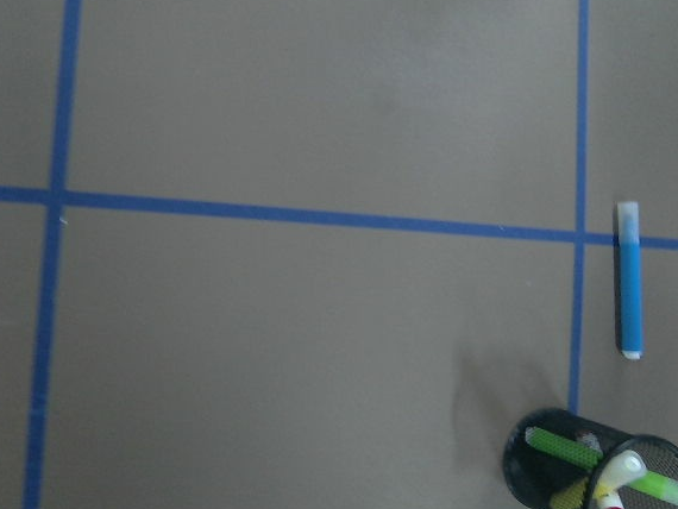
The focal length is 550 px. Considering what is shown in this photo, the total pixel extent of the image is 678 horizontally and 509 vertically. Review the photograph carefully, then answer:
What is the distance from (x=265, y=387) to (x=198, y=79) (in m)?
0.22

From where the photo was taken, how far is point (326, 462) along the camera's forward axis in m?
0.40

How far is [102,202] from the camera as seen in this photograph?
0.36 metres

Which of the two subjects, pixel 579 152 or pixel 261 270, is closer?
pixel 261 270

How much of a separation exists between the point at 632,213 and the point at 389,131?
22.3 cm

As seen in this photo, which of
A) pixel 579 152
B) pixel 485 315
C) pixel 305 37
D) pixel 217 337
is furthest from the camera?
pixel 579 152

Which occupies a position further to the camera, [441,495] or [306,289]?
[441,495]

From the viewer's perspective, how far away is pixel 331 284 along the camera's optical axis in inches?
15.84

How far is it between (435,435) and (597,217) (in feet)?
0.75

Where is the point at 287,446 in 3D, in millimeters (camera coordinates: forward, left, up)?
(389, 37, -136)

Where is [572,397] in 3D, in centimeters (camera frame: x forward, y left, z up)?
(46.0, -19.3, -11.9)

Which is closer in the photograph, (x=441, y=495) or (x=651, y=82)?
(x=441, y=495)

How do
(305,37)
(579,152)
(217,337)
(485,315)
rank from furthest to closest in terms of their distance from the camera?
(579,152) → (485,315) → (305,37) → (217,337)

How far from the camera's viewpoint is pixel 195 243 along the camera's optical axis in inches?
14.78

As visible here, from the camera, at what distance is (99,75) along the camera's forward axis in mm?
361

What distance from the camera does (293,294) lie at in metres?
0.39

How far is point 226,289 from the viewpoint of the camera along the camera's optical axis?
38.0cm

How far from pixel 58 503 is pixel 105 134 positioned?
0.786 feet

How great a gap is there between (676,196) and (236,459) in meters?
0.44

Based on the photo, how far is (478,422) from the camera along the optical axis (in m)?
0.43

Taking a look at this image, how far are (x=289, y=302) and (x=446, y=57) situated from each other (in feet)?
0.75

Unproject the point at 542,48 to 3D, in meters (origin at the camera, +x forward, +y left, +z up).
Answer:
(0.463, -0.169, 0.171)

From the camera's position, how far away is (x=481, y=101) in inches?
17.46
